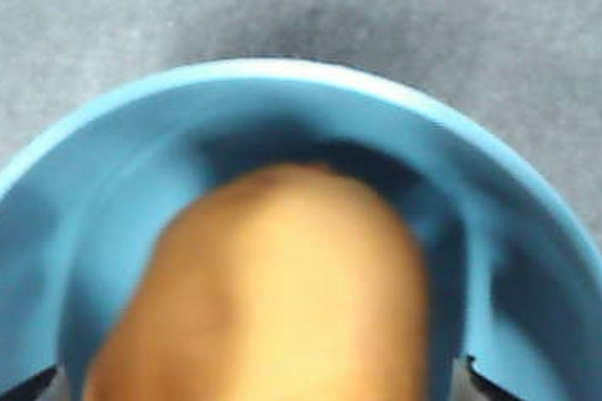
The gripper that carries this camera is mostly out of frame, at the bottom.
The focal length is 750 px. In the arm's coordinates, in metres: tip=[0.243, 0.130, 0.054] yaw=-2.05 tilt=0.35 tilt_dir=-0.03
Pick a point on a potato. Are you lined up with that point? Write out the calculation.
Potato: at (267, 395)
Going straight down, the gripper lands at: (269, 385)
Error right in the picture: about 0.002 m
Error up in the picture: about 0.003 m
Picture right, in the arm's axes = (cos(yaw), sin(yaw)) = (cos(-2.05), sin(-2.05)) = (-0.461, -0.887)
Picture up, in the arm's axes = (-sin(yaw), cos(yaw)) = (0.887, -0.461)
Move = error right * picture right + error up * picture up = 0.002 * (-0.461, -0.887) + 0.003 * (0.887, -0.461) = (0.002, -0.003) m
Target = tip + move = (0.243, 0.130) + (0.002, -0.003) = (0.245, 0.127) m
Length of the move = sqrt(0.002^2 + (-0.003)^2) = 0.004 m
Lined up (within 0.02 m)? 0.004 < 0.02, so yes
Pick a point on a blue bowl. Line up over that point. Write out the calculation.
Blue bowl: at (5, 242)
Going straight down, the gripper lands at: (269, 385)
Error right in the picture: about -0.048 m
Error up in the picture: about 0.025 m
Picture right, in the arm's axes = (cos(yaw), sin(yaw)) = (cos(-2.05), sin(-2.05)) = (-0.461, -0.887)
Picture up, in the arm's axes = (-sin(yaw), cos(yaw)) = (0.887, -0.461)
Move = error right * picture right + error up * picture up = -0.048 * (-0.461, -0.887) + 0.025 * (0.887, -0.461) = (0.044, 0.031) m
Target = tip + move = (0.243, 0.130) + (0.044, 0.031) = (0.287, 0.161) m
Length of the move = sqrt(0.044^2 + 0.031^2) = 0.054 m
Lined up to begin with (within 0.02 m)? 0.054 >= 0.02, so no
